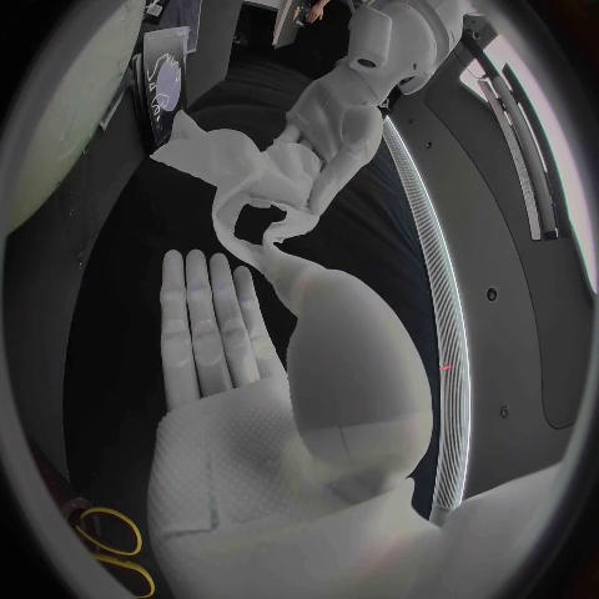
1. what is distance of the spot at [398, 311] to the camera
(in inches)
Approximately 30.7 inches.
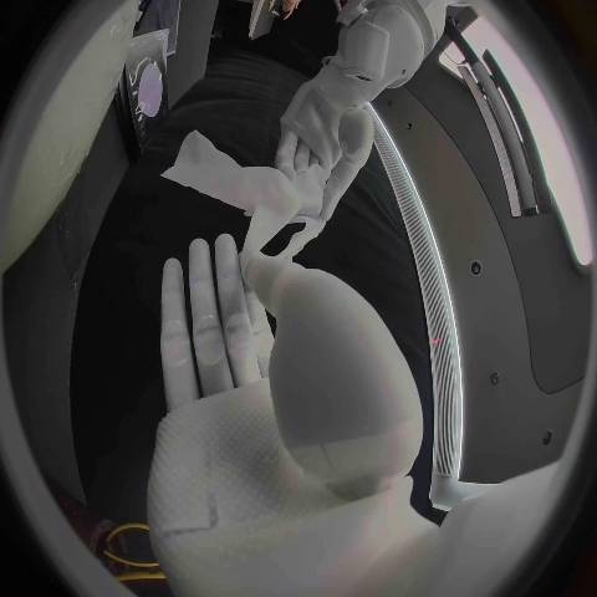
2. what is distance of the spot at [270, 152] to the camera
(in inches)
Approximately 28.6 inches.
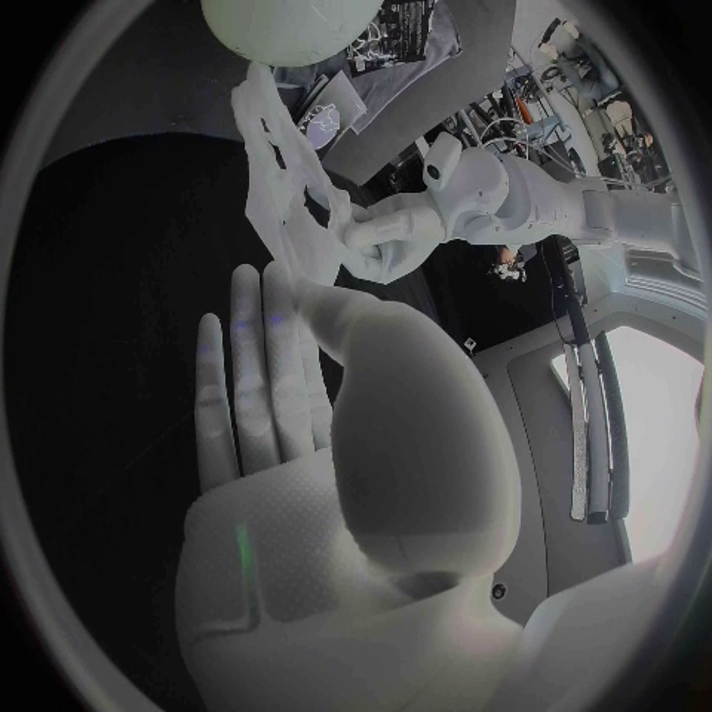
3. what is distance of the spot at [502, 267] to the camera
(in inches)
Approximately 57.7 inches.
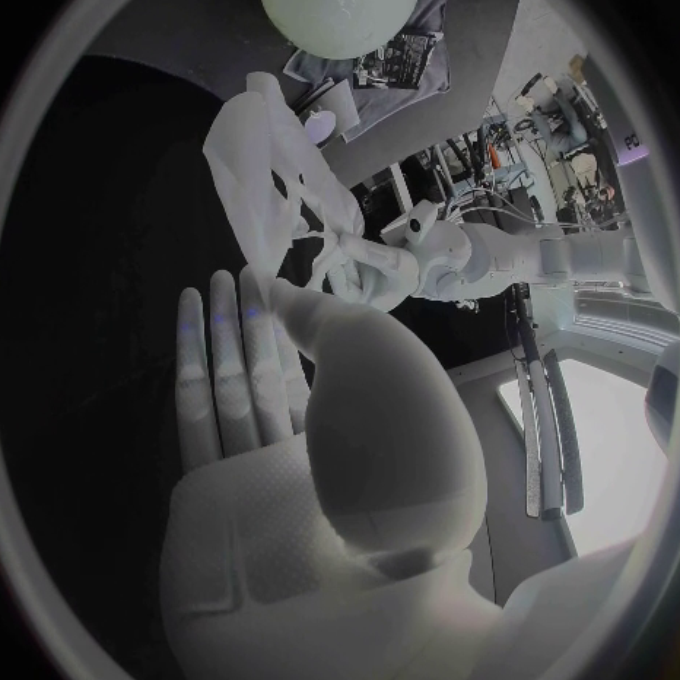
4. what is distance of the spot at [362, 146] to the camera
(in inches)
Approximately 19.1 inches.
